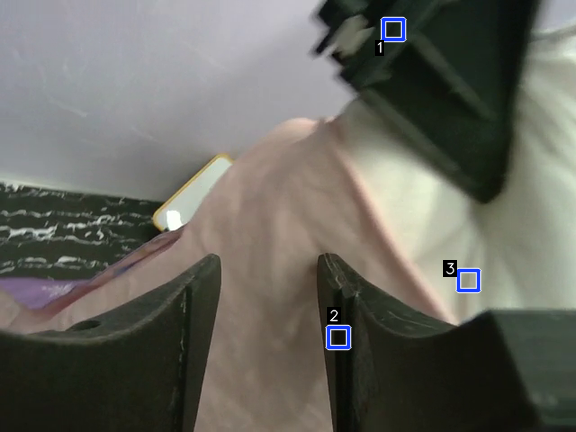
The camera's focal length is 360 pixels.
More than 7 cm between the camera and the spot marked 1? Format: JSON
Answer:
{"estimate": true}
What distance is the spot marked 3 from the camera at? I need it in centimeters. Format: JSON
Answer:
{"estimate_cm": 13.6}
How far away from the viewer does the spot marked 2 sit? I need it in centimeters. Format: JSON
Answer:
{"estimate_cm": 9.7}
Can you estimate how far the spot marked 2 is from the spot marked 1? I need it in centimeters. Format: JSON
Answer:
{"estimate_cm": 9.4}
